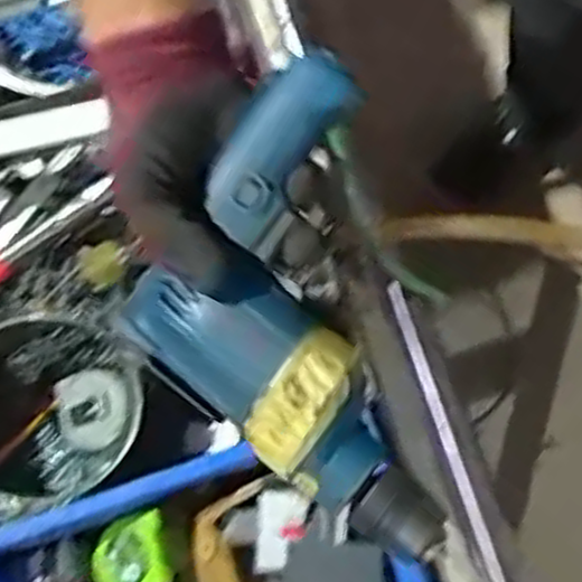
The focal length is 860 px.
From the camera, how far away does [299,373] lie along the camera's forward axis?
40.9 cm

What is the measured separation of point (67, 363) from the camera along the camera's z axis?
73.5cm

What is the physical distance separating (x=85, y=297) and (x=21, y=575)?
233 mm

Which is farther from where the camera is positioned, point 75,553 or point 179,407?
point 179,407

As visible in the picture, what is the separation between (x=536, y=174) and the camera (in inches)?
51.11

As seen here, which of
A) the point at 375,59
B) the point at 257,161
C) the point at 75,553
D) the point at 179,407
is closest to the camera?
the point at 257,161

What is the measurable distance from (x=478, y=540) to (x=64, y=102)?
48.0 centimetres

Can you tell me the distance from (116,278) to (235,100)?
1.105ft

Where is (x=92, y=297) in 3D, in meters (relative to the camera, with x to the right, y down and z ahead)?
(-0.172, 0.005, 0.759)

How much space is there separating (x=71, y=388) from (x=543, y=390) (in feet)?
2.440

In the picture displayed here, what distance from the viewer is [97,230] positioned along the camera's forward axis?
30.63 inches

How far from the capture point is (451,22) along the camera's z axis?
1.475m

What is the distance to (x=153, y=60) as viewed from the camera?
0.433m

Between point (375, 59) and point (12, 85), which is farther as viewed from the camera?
point (375, 59)

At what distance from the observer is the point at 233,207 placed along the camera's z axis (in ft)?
1.437

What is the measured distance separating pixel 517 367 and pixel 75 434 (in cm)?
72.2

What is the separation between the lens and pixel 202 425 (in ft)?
2.371

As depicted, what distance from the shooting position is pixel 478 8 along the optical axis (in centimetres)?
137.0

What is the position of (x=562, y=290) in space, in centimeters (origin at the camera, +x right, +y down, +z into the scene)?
(40.1, -0.1, 124.9)

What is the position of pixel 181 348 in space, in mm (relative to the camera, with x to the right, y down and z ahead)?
(-54, 29, 433)

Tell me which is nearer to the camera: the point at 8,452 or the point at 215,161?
the point at 215,161

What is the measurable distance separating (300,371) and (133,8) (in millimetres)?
193

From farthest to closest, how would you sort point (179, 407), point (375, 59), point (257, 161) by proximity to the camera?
point (375, 59)
point (179, 407)
point (257, 161)
